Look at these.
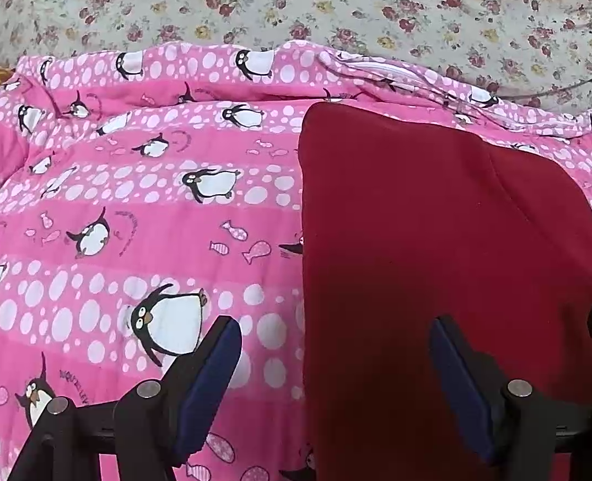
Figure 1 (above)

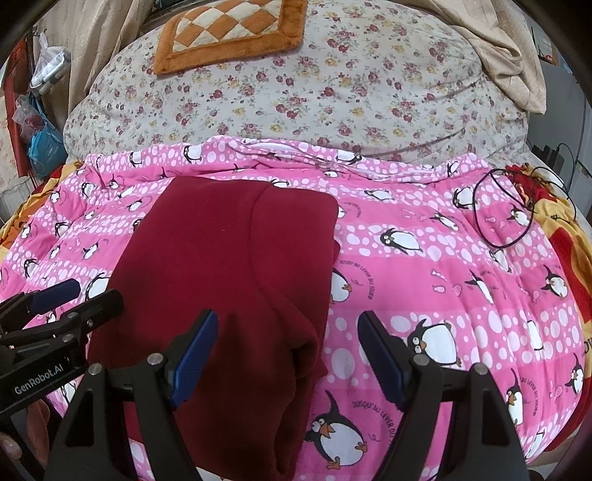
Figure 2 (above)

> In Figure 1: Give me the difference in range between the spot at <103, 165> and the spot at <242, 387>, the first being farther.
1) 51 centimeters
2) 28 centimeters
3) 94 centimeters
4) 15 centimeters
4)
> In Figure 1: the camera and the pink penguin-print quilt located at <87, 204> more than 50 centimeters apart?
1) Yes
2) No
2)
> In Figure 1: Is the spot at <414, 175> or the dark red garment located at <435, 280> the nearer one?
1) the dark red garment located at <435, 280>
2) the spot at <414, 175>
1)
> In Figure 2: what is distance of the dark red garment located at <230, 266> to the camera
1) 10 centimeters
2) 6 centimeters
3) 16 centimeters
3)
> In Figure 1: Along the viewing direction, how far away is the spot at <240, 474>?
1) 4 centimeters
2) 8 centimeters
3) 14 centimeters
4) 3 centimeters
3)
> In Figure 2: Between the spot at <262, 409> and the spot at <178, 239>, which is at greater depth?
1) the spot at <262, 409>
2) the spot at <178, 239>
2)
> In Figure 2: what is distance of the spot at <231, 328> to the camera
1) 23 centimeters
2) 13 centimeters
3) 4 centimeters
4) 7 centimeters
2)
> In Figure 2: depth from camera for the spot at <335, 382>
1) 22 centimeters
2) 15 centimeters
2)
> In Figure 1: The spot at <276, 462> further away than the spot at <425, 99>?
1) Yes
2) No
2)
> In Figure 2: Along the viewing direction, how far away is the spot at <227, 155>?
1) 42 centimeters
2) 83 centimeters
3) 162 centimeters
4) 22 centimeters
1)
